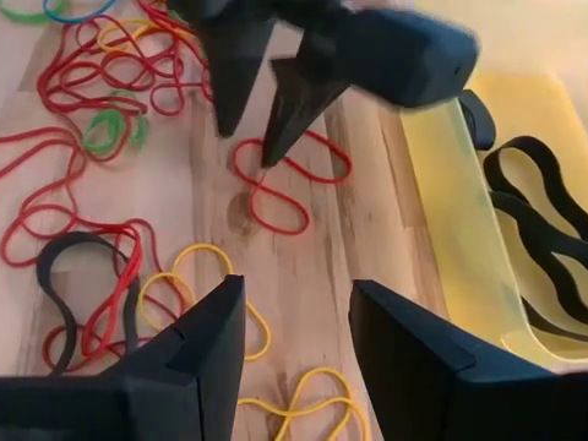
Operator: Advance the TCP 0.2 m along its approach direction: would it remain short of the translucent yellow bin at pixel column 560, row 79? Yes or no?
Robot: Yes
Operator: left or right of the jaws: the translucent yellow bin at pixel column 560, row 79
Robot: right
Operator: According to the camera on the gripper, do we move up or down to point at the translucent yellow bin at pixel column 560, row 79?
Robot: In the picture, up.
